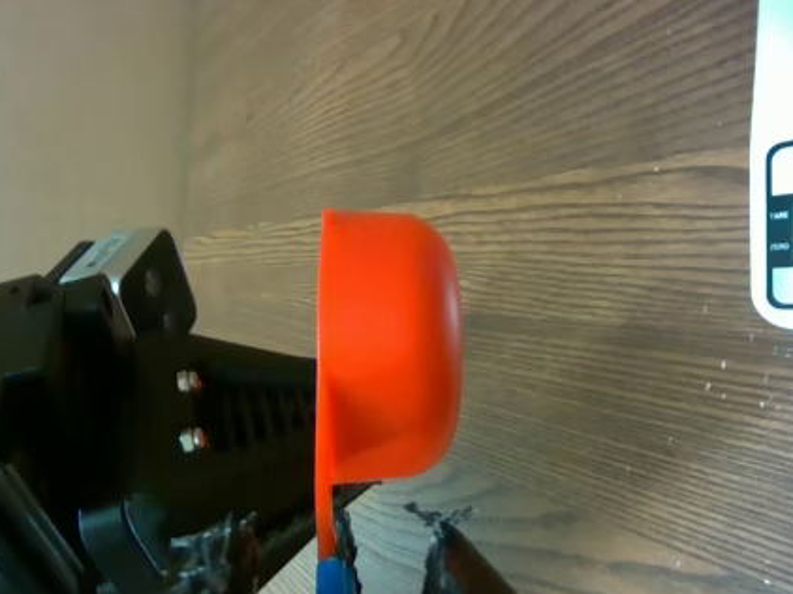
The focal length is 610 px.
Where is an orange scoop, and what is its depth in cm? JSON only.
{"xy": [391, 344], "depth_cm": 11.8}
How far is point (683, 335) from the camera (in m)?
0.25
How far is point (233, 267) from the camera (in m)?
0.65
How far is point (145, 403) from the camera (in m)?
0.14
